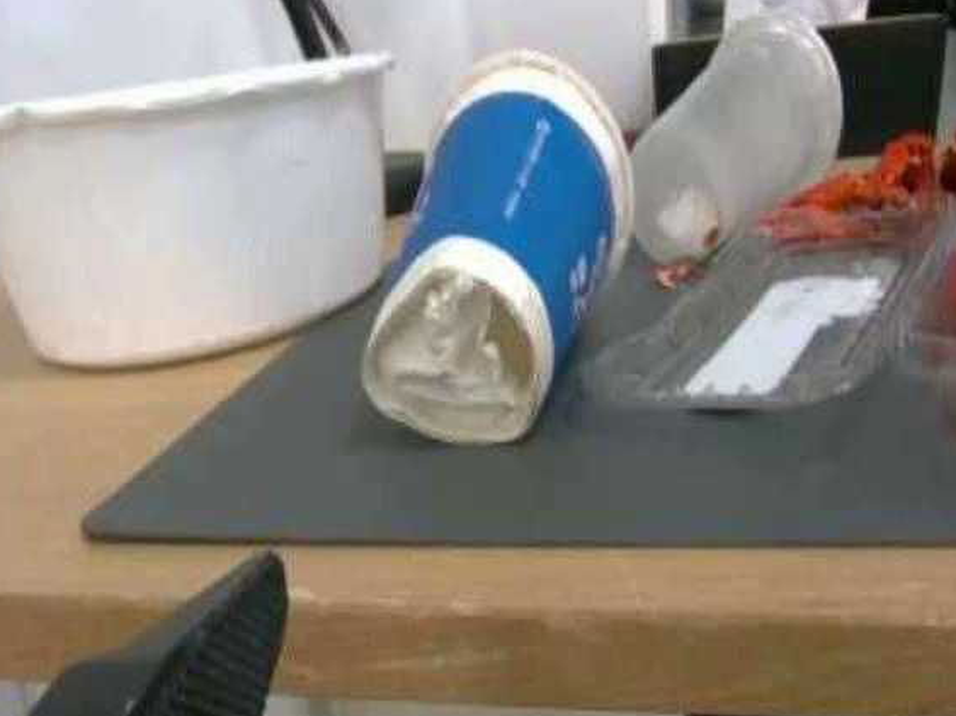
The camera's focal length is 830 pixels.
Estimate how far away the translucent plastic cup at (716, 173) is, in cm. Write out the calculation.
Physical span ≈ 15.4 cm
Opposite edges: (651, 254), (823, 43)
Apparent span = √((823 - 651)² + (254 - 43)²) = 272 px
Depth = focal length · physical span / apparent span = 830 · 15.4 / 272 = 47.0 cm
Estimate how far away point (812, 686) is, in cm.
19.3
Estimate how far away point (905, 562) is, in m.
0.202
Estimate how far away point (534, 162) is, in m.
0.297
